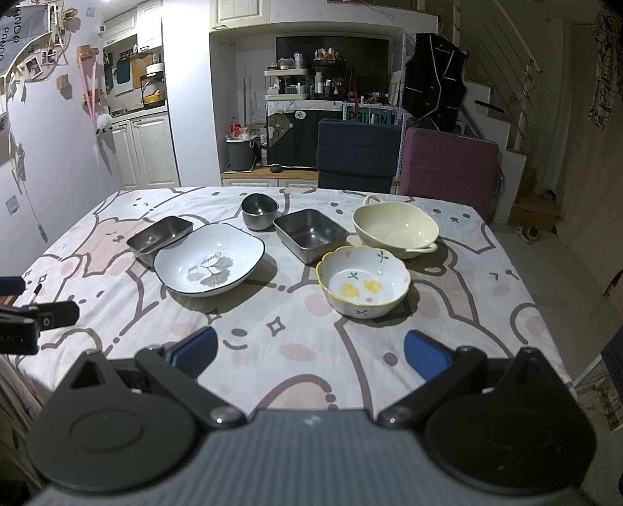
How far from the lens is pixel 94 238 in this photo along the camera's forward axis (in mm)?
595

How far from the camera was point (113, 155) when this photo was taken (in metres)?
1.12

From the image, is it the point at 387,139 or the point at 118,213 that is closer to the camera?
the point at 118,213

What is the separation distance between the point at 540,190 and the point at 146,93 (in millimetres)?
4174

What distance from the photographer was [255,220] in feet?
1.76

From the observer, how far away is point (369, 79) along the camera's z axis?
208.1cm

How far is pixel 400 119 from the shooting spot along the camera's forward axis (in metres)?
1.91

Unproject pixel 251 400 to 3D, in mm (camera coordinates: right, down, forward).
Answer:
(-56, 127, 247)

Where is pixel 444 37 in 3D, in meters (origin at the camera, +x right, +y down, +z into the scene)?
(0.926, -1.590, 1.397)

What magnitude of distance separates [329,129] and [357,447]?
1.36 metres

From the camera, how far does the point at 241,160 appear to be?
7.458 ft

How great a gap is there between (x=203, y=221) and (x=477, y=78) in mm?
2228

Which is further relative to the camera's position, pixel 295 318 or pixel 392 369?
pixel 295 318

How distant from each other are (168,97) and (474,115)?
2477mm

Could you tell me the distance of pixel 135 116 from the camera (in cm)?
201.5

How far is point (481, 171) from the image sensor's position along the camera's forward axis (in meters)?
1.89

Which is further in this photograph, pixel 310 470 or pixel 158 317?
pixel 158 317

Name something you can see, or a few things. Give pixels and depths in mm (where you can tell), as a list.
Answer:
- cream handled bowl (395, 230)
- small steel bowl (258, 210)
- yellow-rimmed flower bowl (363, 280)
- white leaf-print plate (208, 265): 422 mm
